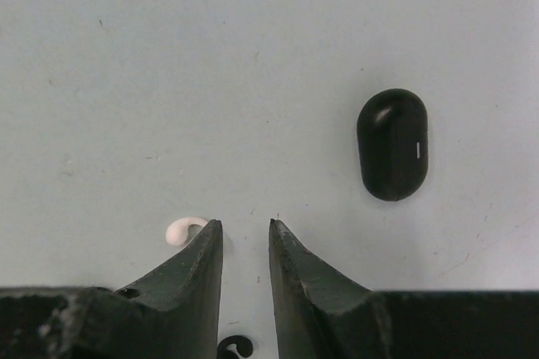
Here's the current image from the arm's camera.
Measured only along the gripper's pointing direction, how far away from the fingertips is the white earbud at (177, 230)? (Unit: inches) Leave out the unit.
1.0
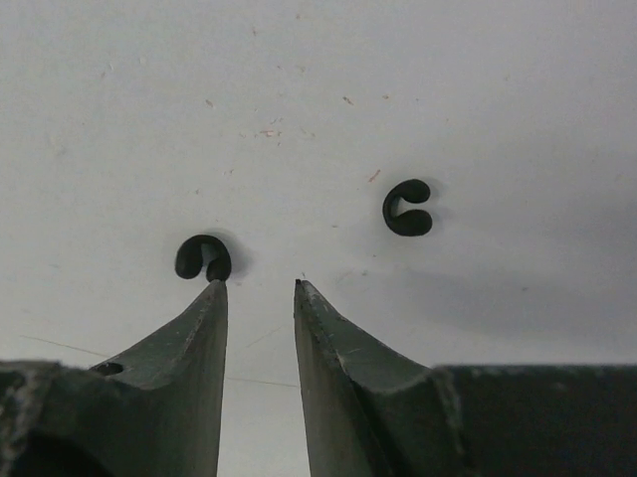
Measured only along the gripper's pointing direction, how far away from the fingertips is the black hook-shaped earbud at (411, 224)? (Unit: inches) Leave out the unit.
2.1
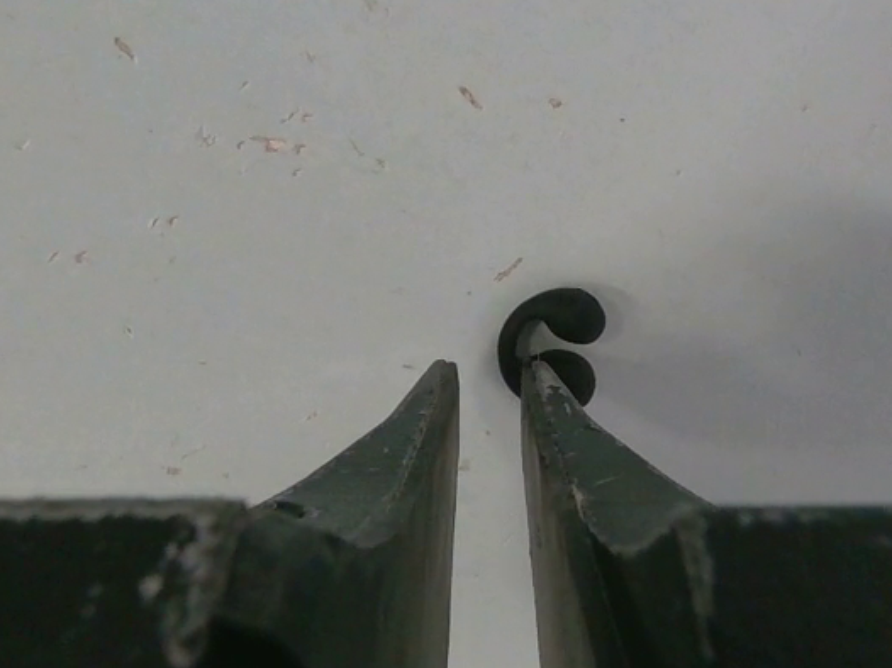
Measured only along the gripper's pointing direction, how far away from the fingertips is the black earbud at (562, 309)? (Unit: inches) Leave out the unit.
0.7
